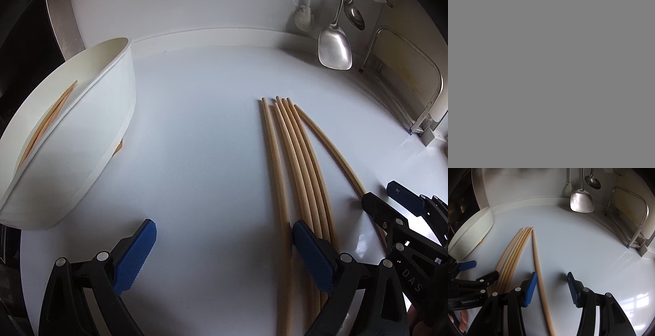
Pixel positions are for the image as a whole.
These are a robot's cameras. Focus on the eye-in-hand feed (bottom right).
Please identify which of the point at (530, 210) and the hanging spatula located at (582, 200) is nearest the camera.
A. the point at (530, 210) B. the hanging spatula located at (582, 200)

B

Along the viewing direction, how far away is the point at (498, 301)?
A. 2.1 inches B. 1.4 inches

A

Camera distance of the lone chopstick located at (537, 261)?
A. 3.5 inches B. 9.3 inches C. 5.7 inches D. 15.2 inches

C

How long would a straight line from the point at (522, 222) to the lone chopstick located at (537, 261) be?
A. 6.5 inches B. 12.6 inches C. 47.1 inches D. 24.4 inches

A

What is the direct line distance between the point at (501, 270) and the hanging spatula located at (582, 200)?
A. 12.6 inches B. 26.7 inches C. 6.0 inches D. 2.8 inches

A

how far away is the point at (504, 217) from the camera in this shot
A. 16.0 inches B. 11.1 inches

B

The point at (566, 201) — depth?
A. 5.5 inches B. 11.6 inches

B

